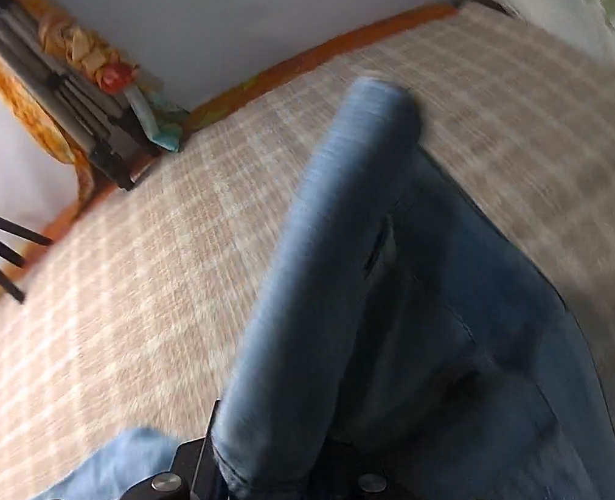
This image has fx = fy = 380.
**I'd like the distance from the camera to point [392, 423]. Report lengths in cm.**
~13.5 cm

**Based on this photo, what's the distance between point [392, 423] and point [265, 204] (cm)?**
~18.3 cm

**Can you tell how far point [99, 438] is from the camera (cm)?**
~21.4 cm

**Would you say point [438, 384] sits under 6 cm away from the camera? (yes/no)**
no

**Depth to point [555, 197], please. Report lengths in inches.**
~7.9 in

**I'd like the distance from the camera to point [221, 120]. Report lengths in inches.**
~14.1 in

